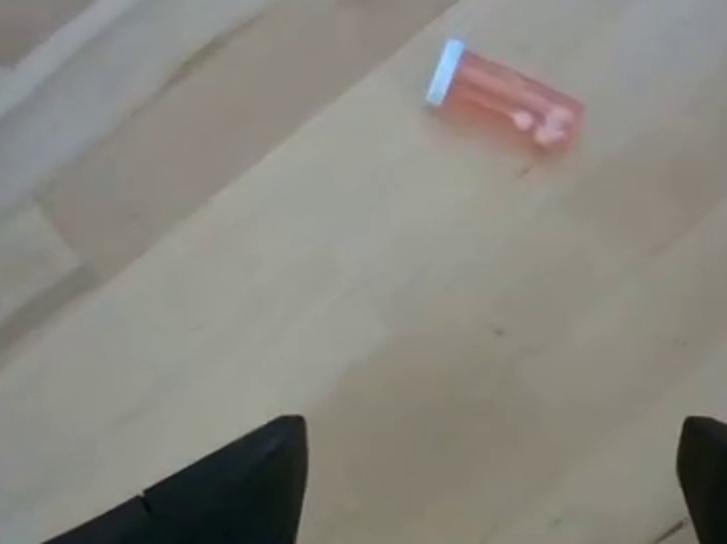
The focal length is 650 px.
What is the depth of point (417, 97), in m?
0.279
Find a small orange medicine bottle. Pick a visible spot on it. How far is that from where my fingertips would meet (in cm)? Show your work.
Where the fingertips would meet: pixel (492, 455), depth ~ 11.0 cm
Small orange medicine bottle: pixel (481, 89), depth ~ 27.9 cm
Forward = object depth - fingertip depth = 27.9 - 11.0 = 16.9 cm
Right of the fingertips ~ 1.1 cm
Down from the fingertips ~ -12.8 cm
Distance = sqrt(forward**2 + right**2 + down**2) = sqrt(16.9**2 + 1.1**2 + (-12.8)**2) = 21.2 cm
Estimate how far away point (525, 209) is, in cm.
28.2
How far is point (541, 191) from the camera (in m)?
0.282
